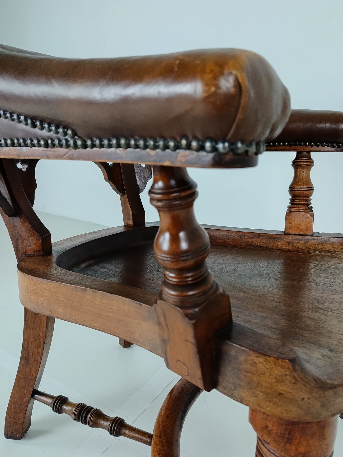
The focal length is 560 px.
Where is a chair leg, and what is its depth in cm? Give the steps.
Pixel: (28, 372)
Edge pixels: (13, 439), (41, 315)
Apparent size = sqrt((41 - 13)^2 + (439 - 315)^2) = 127 px
Actual size: about 34.0 cm
Distance from the camera = focal length * actual size / apparent size = 560 * 34.0 / 127 = 149.9 cm
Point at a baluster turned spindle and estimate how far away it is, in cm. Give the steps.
Pixel: (92, 417)
Edge pixels: (33, 393), (151, 440)
Apparent size = sqrt((151 - 33)^2 + (440 - 393)^2) = 127 px
Actual size: about 32.5 cm
Distance from the camera = focal length * actual size / apparent size = 560 * 32.5 / 127 = 143.3 cm
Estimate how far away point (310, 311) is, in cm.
109.0
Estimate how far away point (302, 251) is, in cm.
142.9
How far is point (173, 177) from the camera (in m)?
0.915
